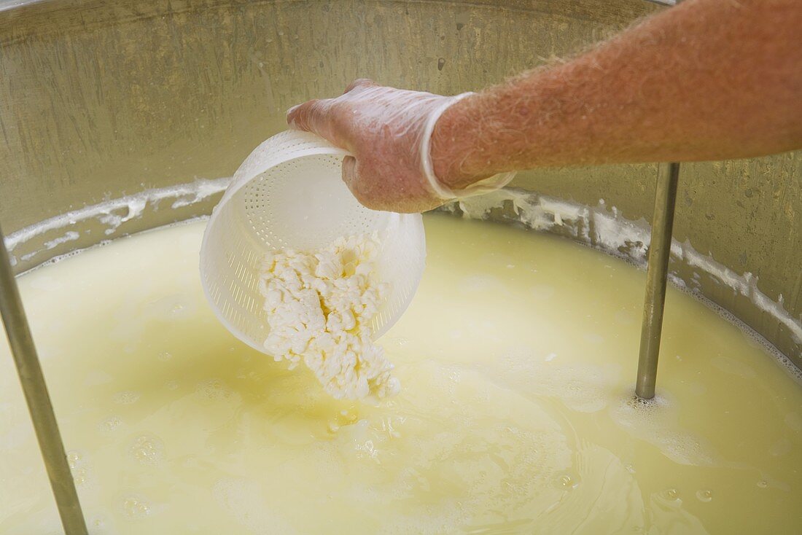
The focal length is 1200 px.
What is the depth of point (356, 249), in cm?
108.8
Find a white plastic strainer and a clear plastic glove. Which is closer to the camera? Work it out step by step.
White plastic strainer: at (302, 222), depth: about 113.2 cm
Clear plastic glove: at (386, 145), depth: about 86.3 cm
Depths: 86.3 < 113.2
Answer: clear plastic glove
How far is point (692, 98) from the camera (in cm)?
68.9
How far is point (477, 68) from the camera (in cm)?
132.1
